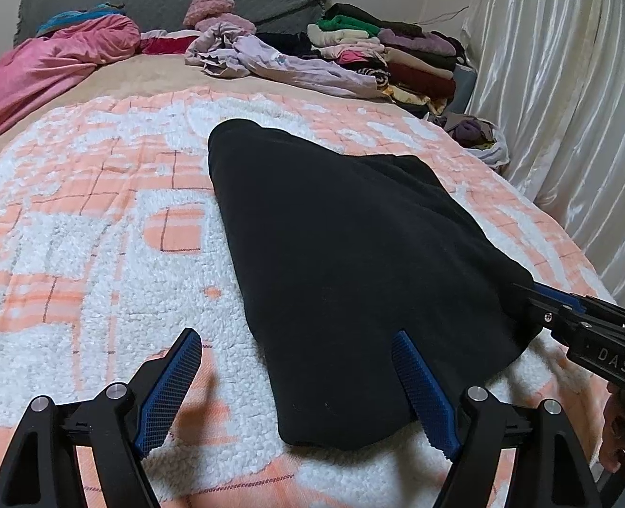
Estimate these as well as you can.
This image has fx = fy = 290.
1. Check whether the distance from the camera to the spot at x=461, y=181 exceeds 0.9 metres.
no
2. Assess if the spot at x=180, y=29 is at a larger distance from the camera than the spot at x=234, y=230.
yes
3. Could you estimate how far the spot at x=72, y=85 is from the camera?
0.540 metres
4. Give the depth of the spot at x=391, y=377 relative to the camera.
0.105 metres
